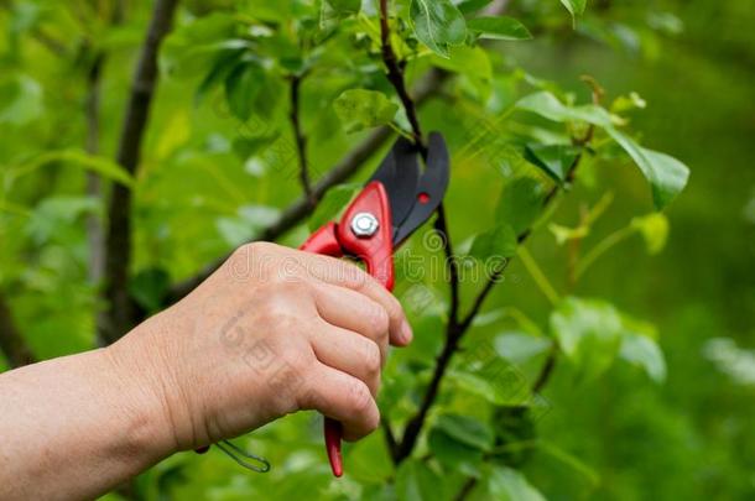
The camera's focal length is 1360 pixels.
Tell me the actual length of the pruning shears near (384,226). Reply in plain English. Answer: Roughly 19 cm.
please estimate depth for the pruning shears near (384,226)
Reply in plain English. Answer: Its depth is about 73 cm.
